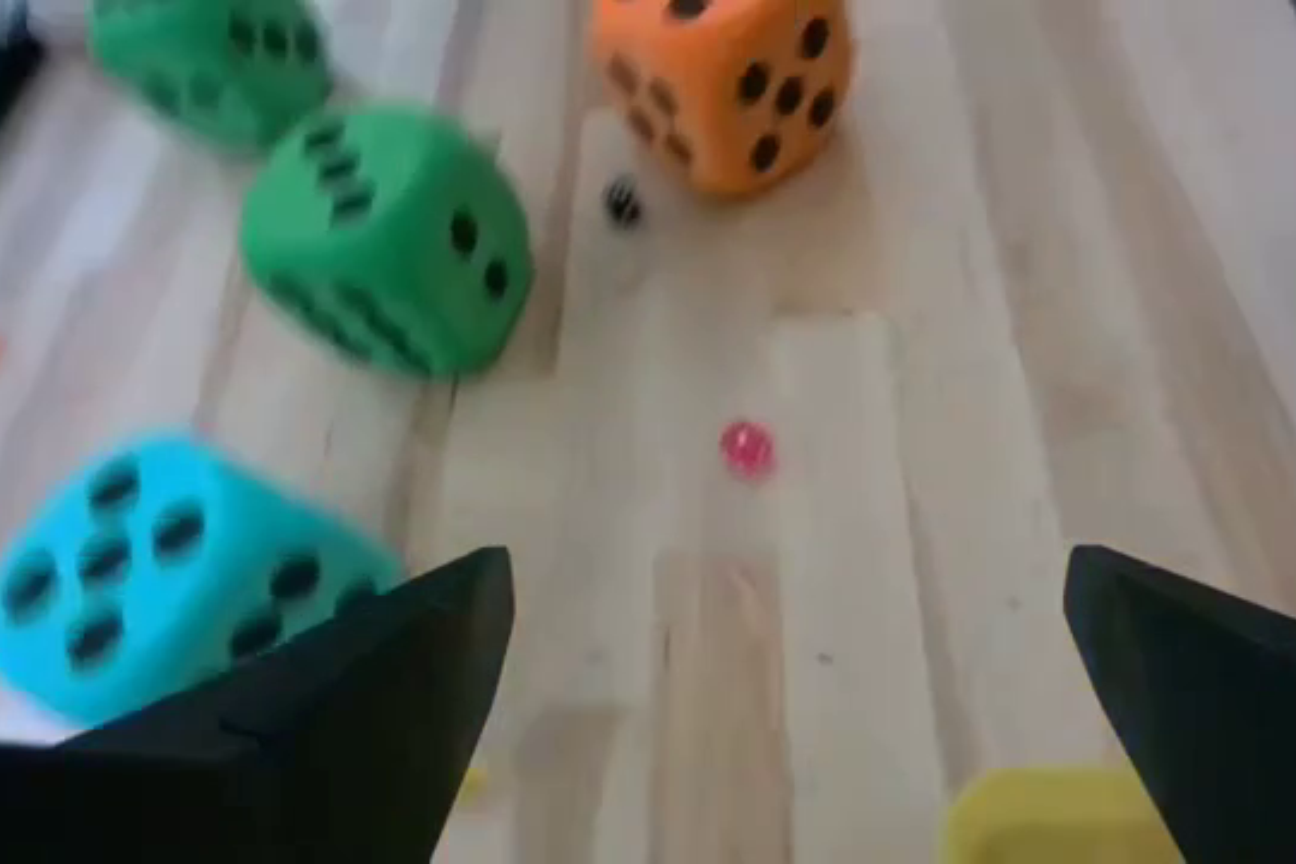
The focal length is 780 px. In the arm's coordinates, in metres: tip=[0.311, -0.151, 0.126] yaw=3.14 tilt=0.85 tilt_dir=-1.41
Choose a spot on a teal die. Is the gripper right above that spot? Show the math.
Teal die: pixel (176, 565)
Going straight down, the gripper lands at: (850, 720)
Offset right in the image ≈ -0.178 m
Offset up in the image ≈ 0.035 m
Image right, in the arm's axes = (cos(yaw), sin(yaw)) = (cos(3.14), sin(3.14)) = (-1.000, 0.002)
Image up, in the arm's axes = (-sin(yaw), cos(yaw)) = (-0.002, -1.000)
Move = offset right × image right + offset up × image up = -0.178 × (-1.000, 0.002) + 0.035 × (-0.002, -1.000) = (0.178, -0.035) m
New position = tip + move = (0.311, -0.151) + (0.178, -0.035) = (0.489, -0.186) m
Length of the move = √(0.178² + (-0.035)²) = 0.181 m
Lined up (within 0.02 m)? 0.181 ≥ 0.02, so no
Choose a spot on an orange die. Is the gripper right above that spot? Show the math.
Orange die: pixel (726, 70)
Going straight down, the gripper lands at: (850, 720)
Offset right in the image ≈ -0.024 m
Offset up in the image ≈ 0.216 m
Image right, in the arm's axes = (cos(yaw), sin(yaw)) = (cos(3.14), sin(3.14)) = (-1.000, 0.002)
Image up, in the arm's axes = (-sin(yaw), cos(yaw)) = (-0.002, -1.000)
Move = offset right × image right + offset up × image up = -0.024 × (-1.000, 0.002) + 0.216 × (-0.002, -1.000) = (0.024, -0.216) m
New position = tip + move = (0.311, -0.151) + (0.024, -0.216) = (0.335, -0.367) m
Length of the move = √(0.024² + (-0.216)²) = 0.217 m
Lined up (within 0.02 m)? 0.217 ≥ 0.02, so no
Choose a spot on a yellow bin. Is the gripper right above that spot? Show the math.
Yellow bin: pixel (1071, 814)
Going straight down, the gripper lands at: (850, 720)
Offset right in the image ≈ 0.058 m
Offset up in the image ≈ -0.027 m
Image right, in the arm's axes = (cos(yaw), sin(yaw)) = (cos(3.14), sin(3.14)) = (-1.000, 0.002)
Image up, in the arm's axes = (-sin(yaw), cos(yaw)) = (-0.002, -1.000)
Move = offset right × image right + offset up × image up = 0.058 × (-1.000, 0.002) + (-0.027) × (-0.002, -1.000) = (-0.058, 0.027) m
New position = tip + move = (0.311, -0.151) + (-0.058, 0.027) = (0.253, -0.124) m
Length of the move = √((-0.058)² + 0.027²) = 0.064 m
Lined up (within 0.02 m)? 0.064 ≥ 0.02, so no
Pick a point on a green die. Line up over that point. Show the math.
Green die: pixel (385, 217)
Going straight down, the gripper lands at: (850, 720)
Offset right in the image ≈ -0.141 m
Offset up in the image ≈ 0.157 m
Image right, in the arm's axes = (cos(yaw), sin(yaw)) = (cos(3.14), sin(3.14)) = (-1.000, 0.002)
Image up, in the arm's axes = (-sin(yaw), cos(yaw)) = (-0.002, -1.000)
Move = offset right × image right + offset up × image up = -0.141 × (-1.000, 0.002) + 0.157 × (-0.002, -1.000) = (0.141, -0.157) m
New position = tip + move = (0.311, -0.151) + (0.141, -0.157) = (0.452, -0.308) m
Length of the move = √(0.141² + (-0.157)²) = 0.211 m
Lined up to begin with (within 0.02 m)? 0.211 ≥ 0.02, so no
